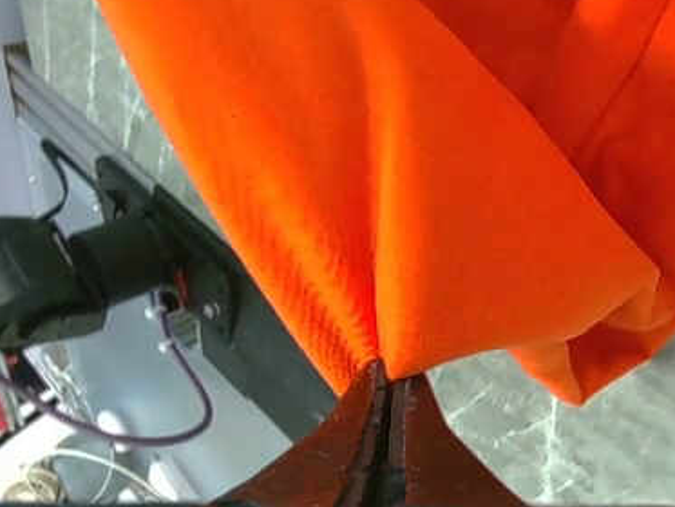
[request] Depth-wise, which is further back, the surface at (x=663, y=20) or the orange shirt located at (x=424, y=129)?
[reply] The surface at (x=663, y=20) is farther.
